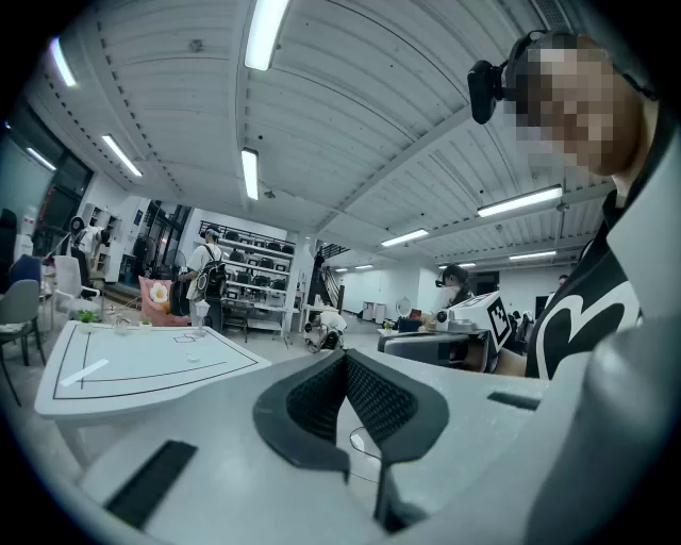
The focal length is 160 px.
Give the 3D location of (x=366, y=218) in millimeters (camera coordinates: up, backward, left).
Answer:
(1210, -3607, -563)

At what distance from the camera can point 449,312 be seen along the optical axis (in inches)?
8.48

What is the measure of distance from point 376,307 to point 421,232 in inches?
139.43

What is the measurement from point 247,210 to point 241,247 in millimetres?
951

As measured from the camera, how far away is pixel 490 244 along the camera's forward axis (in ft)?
11.184

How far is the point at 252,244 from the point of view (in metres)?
3.535

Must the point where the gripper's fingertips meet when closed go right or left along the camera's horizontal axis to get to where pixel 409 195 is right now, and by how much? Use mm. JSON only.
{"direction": "right", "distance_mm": 1146}

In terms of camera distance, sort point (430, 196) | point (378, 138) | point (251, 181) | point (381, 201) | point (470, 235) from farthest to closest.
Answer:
point (470, 235) > point (381, 201) > point (430, 196) > point (251, 181) > point (378, 138)

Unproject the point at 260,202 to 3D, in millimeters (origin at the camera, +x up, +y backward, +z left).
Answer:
(1612, -3403, 1940)

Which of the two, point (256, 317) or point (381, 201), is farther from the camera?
point (256, 317)

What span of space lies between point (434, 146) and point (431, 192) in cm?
109.2

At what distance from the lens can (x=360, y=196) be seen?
254.8cm

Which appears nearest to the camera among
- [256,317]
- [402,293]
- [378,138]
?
[378,138]

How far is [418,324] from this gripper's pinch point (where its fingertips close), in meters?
2.045

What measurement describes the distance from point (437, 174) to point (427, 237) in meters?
2.066

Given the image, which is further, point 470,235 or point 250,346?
point 470,235

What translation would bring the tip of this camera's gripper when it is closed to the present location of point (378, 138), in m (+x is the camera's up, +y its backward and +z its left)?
(1.628, -1.468, -0.421)

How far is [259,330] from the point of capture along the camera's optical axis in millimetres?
3498

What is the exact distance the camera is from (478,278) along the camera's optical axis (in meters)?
4.774

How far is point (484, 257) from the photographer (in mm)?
3902

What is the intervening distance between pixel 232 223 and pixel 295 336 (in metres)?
5.780

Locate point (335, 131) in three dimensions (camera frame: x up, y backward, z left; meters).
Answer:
(1.656, -1.557, 0.078)

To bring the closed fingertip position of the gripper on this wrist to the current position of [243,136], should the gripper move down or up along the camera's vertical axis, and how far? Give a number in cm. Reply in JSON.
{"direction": "up", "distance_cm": 181.2}

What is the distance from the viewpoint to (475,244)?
3668 millimetres

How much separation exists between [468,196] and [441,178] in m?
0.680

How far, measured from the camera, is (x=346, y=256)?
19.132 ft

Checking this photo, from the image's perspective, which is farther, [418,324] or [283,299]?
[283,299]
